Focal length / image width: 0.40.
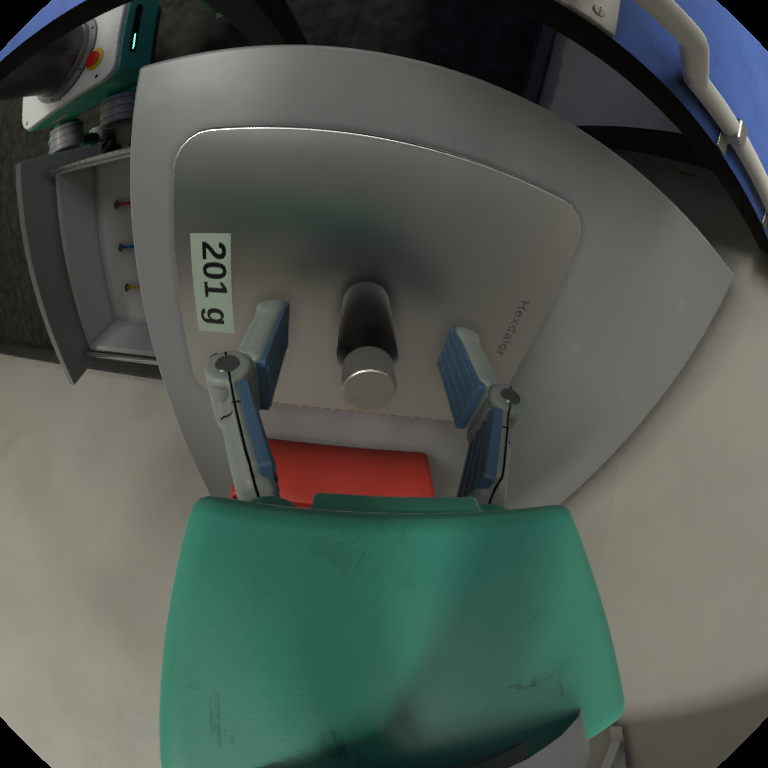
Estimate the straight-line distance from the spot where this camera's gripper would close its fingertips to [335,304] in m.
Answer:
0.046

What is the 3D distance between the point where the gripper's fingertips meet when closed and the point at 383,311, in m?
0.017

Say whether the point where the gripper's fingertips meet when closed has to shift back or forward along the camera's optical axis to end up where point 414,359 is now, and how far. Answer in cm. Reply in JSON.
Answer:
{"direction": "forward", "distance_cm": 6.0}

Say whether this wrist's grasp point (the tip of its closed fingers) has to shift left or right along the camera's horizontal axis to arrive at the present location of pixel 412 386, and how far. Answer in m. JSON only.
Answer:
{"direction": "right", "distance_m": 0.025}

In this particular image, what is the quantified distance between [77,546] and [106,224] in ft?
2.700

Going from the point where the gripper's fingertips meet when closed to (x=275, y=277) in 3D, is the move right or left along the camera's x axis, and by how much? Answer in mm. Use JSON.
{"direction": "left", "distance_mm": 50}

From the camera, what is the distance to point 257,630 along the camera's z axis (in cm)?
2.7

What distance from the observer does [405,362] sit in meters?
0.187

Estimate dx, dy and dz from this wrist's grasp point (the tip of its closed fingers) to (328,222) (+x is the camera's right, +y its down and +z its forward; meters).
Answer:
(-0.020, -0.060, 0.003)

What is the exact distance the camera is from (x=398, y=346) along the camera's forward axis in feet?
0.587

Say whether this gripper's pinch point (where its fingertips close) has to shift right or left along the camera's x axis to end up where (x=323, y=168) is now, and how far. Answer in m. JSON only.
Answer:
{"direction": "left", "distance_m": 0.021}

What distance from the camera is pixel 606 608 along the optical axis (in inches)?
10.59

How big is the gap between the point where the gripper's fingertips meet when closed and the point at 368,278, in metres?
0.045

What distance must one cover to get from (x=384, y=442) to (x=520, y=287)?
17.1cm

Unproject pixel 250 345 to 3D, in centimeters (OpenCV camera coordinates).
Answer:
(-4.3, -1.2, 9.2)

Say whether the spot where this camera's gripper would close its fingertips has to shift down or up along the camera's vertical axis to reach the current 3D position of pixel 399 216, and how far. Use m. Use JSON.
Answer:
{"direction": "up", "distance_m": 0.063}

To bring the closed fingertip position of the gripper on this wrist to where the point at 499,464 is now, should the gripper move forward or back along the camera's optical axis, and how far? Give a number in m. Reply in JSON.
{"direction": "back", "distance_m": 0.050}

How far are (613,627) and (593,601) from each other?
0.462 m

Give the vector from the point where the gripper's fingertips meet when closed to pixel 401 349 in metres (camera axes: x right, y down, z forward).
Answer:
(0.017, -0.005, 0.055)

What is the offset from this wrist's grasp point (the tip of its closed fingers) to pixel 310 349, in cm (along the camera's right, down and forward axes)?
(-3.7, -0.5, 5.0)
